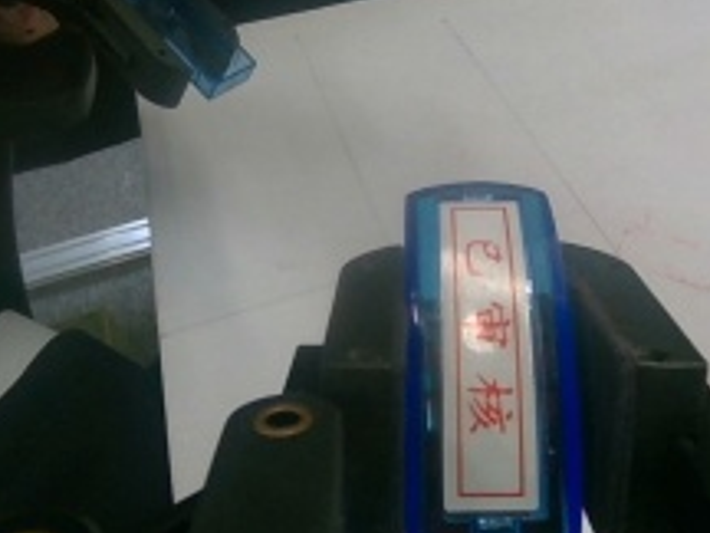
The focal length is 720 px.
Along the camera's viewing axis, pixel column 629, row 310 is 8 cm out.
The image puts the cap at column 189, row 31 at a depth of 27 cm.
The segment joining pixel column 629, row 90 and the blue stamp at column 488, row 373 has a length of 34 cm.
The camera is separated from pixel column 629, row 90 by 38 cm.
